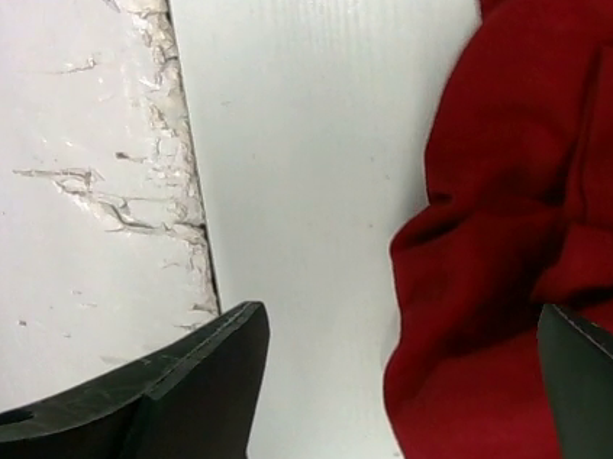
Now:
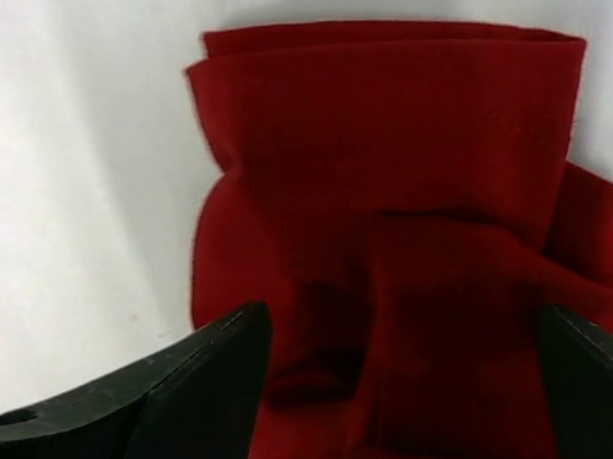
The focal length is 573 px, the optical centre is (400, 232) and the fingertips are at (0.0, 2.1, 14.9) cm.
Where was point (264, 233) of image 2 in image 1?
[526, 51]
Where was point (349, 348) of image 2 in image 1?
[559, 163]
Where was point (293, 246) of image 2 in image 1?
[545, 63]
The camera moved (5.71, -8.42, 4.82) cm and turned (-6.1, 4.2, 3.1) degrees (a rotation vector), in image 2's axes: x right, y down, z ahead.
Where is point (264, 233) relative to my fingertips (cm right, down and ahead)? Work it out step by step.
In image 1: (526, 51)
Lens distortion: small
Corrected for the turn = (526, 51) rotated by (6.1, -4.2, -3.1) degrees = (475, -22)
Parallax in y = -22 − 233 = -255 px
Pixels from centre = -22 − 232 = -254 px
Depth = (focal length × move down − pixels from centre × move ahead) ÷ parallax = (573 × (-8.42) − (-254) × 4.82) ÷ (-255) = (-4824.66 − (-1224.28)) ÷ (-255) = -3600.38 ÷ (-255) = 14.1 cm
Right of the camera = (x − centre x) × depth ÷ focal length = (264 − 400) × 14.1 ÷ 573 = -3.3 cm
Down from the camera = (y − centre y) × depth ÷ focal length = (233 − 232) × 14.1 ÷ 573 = 0.0 cm
Offset = (right, down, depth) − fingertips = (-3.3, 0.0, 14.1) − (0.0, 2.1, 14.9) = (-3.3, -2.1, -0.8) cm
Between the fingers? no
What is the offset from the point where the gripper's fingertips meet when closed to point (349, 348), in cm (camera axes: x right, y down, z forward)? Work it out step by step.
In image 1: (559, 163)
Lens distortion: small
Corrected for the turn = (559, 163) rotated by (6.1, -4.2, -3.1) degrees = (512, 94)
Parallax in y = 94 − 348 = -254 px
Pixels from centre = 94 − 232 = -138 px
Depth = (focal length × move down − pixels from centre × move ahead) ÷ parallax = (573 × (-8.42) − (-138) × 4.82) ÷ (-254) = (-4824.66 − (-665.16)) ÷ (-254) = -4159.5 ÷ (-254) = 16.4 cm
Right of the camera = (x − centre x) × depth ÷ focal length = (349 − 400) × 16.4 ÷ 573 = -1.5 cm
Down from the camera = (y − centre y) × depth ÷ focal length = (348 − 232) × 16.4 ÷ 573 = 3.3 cm
Offset = (right, down, depth) − fingertips = (-1.5, 3.3, 16.4) − (0.0, 2.1, 14.9) = (-1.5, 1.2, 1.5) cm
Between the fingers? no
